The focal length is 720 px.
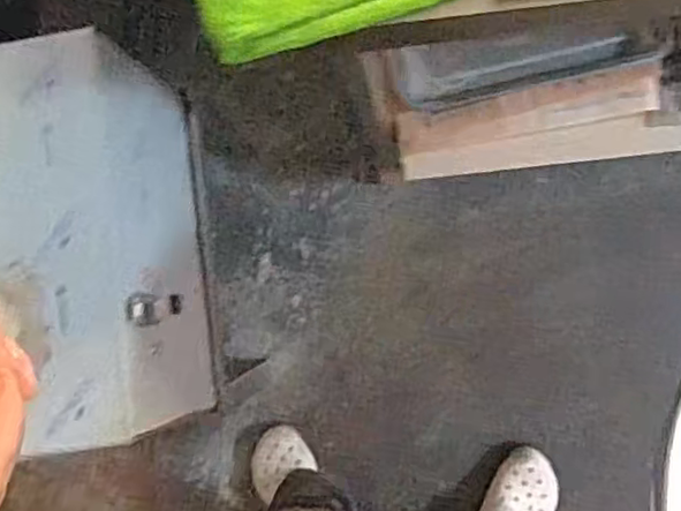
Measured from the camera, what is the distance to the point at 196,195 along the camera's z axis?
1.091 meters

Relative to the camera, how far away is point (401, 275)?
1400 millimetres

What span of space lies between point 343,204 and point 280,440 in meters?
0.454

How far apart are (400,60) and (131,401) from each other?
59.7cm

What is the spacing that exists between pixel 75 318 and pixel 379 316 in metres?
0.706

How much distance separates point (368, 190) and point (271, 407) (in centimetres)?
45.6

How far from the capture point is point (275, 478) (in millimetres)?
1353

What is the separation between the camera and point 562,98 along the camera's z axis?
3.526 feet

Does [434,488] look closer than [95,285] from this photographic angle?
No

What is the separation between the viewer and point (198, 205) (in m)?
1.101

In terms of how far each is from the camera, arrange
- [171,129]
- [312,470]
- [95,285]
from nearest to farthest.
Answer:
[95,285] → [171,129] → [312,470]

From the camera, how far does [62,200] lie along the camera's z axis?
0.833 m

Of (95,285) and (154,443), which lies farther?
(154,443)

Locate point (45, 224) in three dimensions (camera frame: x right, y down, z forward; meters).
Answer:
(-0.327, -0.038, 0.835)

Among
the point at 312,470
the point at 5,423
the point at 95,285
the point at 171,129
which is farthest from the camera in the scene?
the point at 312,470

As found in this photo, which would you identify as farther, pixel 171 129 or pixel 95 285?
pixel 171 129

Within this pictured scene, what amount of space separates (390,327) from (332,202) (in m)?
0.267

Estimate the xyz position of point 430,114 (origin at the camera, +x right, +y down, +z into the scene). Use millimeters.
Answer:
(141, -220, 1099)

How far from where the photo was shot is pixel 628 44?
1020 mm

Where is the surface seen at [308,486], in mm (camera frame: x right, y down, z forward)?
(-53, 411, 1350)

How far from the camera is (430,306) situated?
4.575 feet

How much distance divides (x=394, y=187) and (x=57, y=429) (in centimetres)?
77.7

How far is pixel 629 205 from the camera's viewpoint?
1.277m
